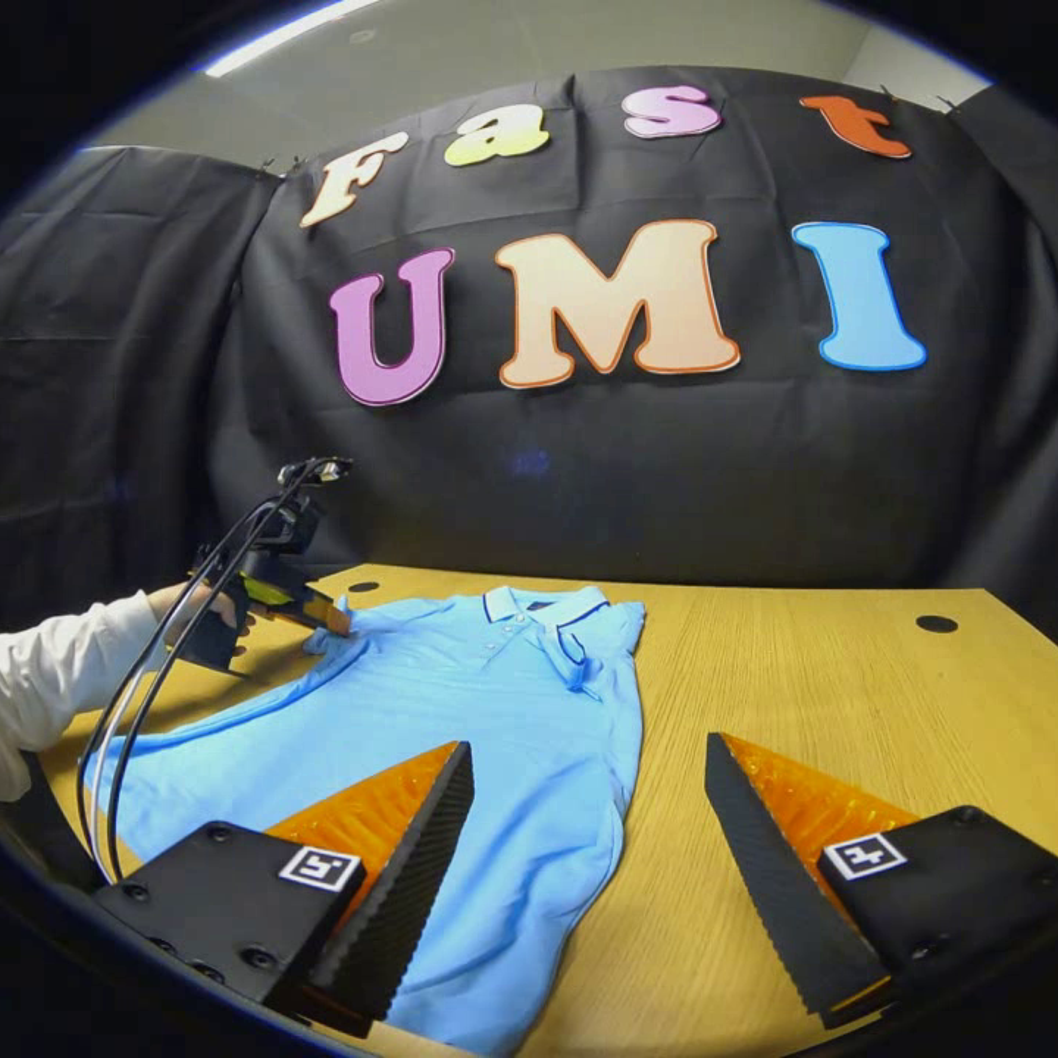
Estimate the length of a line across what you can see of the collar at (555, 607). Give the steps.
Physical span ≈ 15.3 cm
Edge pixels: (484, 606), (598, 608)
Apparent span = √((598 − 484)² + (608 − 606)²) = 114 px
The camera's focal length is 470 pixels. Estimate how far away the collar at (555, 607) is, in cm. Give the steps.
Distance from the camera = focal length × physical span / apparent span = 470 × 15.3 / 114 = 63.1 cm
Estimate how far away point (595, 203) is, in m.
0.579
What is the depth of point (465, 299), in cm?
67.7
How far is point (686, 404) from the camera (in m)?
0.639
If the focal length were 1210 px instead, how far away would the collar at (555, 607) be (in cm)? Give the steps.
Distance from the camera = focal length × physical span / apparent span = 1210 × 15.3 / 114 = 162.4 cm
